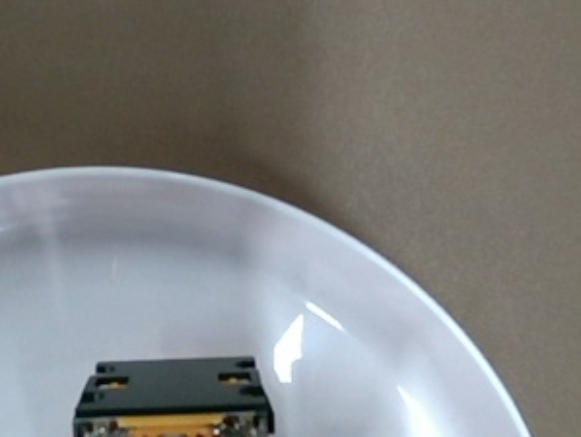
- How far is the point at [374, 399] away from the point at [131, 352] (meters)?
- 0.052 meters
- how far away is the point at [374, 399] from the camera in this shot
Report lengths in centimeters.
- 16.0 centimeters
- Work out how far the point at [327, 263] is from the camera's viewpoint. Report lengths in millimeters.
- 153 millimeters
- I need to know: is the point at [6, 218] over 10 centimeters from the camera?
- yep
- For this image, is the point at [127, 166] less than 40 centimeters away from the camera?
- yep
